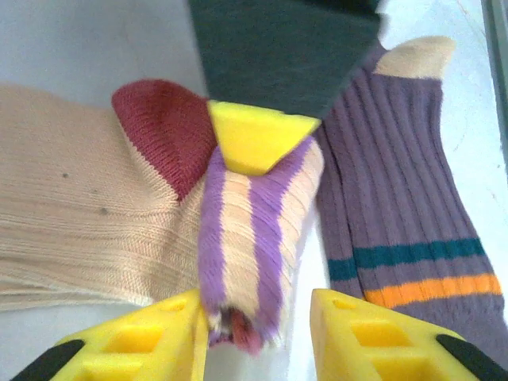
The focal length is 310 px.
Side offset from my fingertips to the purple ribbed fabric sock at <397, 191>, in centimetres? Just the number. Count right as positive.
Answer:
+7.4
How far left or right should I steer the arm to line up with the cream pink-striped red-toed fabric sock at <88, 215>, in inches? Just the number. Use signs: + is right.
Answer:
-2.5
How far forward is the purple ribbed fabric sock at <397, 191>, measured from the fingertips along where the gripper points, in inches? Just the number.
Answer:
3.2
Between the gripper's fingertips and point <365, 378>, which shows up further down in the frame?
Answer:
point <365, 378>
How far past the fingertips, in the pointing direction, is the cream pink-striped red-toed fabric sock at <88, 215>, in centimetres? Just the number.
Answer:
3.1
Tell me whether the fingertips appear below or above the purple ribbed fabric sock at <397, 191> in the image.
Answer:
below
